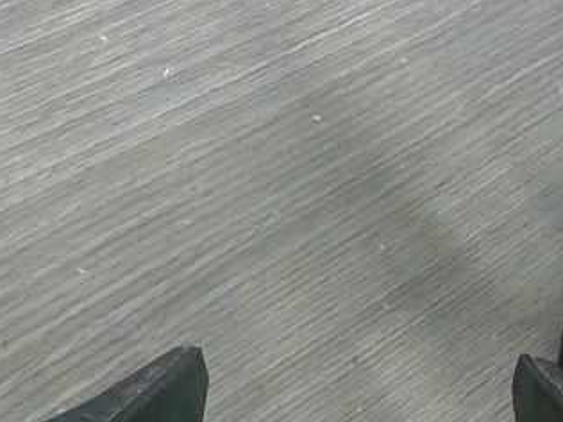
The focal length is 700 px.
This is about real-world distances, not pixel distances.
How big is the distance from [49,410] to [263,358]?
2.50 inches

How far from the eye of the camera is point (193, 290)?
0.738 ft

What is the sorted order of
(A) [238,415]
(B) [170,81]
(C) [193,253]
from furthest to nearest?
(B) [170,81], (C) [193,253], (A) [238,415]

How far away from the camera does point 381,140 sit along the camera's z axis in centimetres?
25.7

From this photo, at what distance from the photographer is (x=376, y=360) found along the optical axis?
0.727 ft

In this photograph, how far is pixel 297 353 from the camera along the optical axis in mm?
220

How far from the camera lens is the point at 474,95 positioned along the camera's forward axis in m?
0.270

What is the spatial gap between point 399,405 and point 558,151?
0.395 feet

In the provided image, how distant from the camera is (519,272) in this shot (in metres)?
0.241

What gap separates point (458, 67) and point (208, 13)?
0.097 metres

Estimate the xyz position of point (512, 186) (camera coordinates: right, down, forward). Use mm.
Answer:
(86, -9, 255)

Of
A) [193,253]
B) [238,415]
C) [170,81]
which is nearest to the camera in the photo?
[238,415]

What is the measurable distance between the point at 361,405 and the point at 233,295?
5.4 centimetres

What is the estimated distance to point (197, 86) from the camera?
25.6 centimetres

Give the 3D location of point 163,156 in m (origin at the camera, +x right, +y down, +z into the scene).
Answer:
(-0.039, -0.018, 0.243)

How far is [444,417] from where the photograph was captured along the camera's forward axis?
0.709 ft

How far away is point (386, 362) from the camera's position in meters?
0.222

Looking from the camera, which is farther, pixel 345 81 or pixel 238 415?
pixel 345 81

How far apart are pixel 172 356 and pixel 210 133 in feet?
0.403

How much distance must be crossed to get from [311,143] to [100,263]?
83 mm

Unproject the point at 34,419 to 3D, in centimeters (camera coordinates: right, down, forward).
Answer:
(-7.0, 6.0, 20.4)

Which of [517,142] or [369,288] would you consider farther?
[517,142]

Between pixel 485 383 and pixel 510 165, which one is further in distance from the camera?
pixel 510 165
